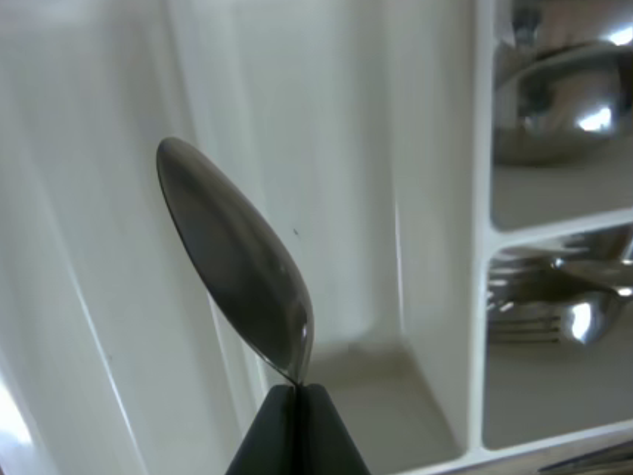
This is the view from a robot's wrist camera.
1. Which is nearer to us in this shot, the spot at pixel (27, 49) or the spot at pixel (573, 301)? Answer in JSON.
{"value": "spot at pixel (27, 49)"}
2. Does the camera see the spot at pixel (419, 47) from a shorter distance than the spot at pixel (284, 474)? Answer in JSON.
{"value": false}
3. Is the separation between the spot at pixel (322, 15) and the camera under 30 cm? Answer in JSON.
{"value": true}
4. Not the pixel distance, the real one: how far is the spot at pixel (419, 47) from the spot at pixel (189, 112) (cm)? Answer in JSON.
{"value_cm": 8.3}
5. Distance of the spot at pixel (42, 220) from the lens (cm)? Answer in JSON.
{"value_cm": 17.7}
